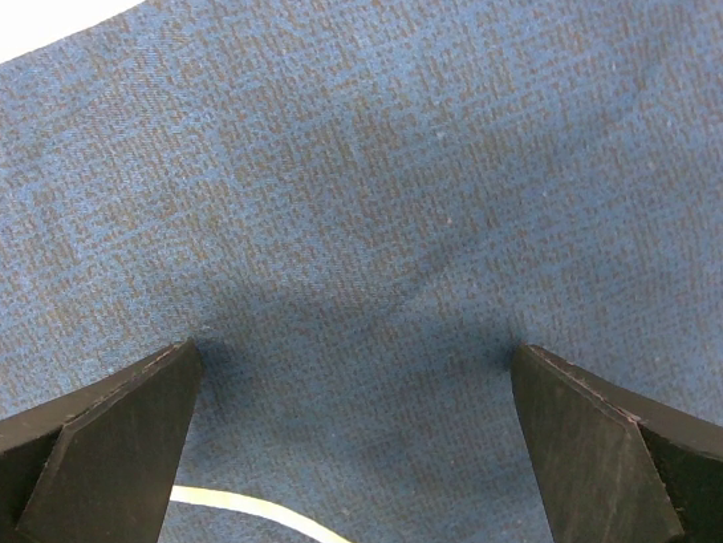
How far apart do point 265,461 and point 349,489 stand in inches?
1.03

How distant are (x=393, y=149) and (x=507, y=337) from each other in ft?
0.201

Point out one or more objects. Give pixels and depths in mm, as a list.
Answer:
- cloth (370,161): 140 mm

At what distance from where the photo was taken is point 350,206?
142mm

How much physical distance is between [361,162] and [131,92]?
63 millimetres

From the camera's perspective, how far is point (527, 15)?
5.34 inches

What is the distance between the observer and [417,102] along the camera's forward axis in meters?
0.138

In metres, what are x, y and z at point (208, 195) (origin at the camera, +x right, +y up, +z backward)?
(-0.041, 0.020, -0.140)

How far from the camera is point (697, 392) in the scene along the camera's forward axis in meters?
0.152

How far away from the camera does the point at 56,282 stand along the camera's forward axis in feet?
0.467

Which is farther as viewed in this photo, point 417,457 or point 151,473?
point 417,457

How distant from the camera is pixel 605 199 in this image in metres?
0.143

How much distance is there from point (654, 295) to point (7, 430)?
6.11 inches

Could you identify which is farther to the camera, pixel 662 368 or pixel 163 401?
pixel 662 368

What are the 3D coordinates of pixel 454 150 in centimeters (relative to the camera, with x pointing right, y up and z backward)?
(2.5, 3.2, -14.0)

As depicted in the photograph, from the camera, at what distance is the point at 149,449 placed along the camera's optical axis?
11.3cm

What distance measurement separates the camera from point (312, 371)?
0.148 metres
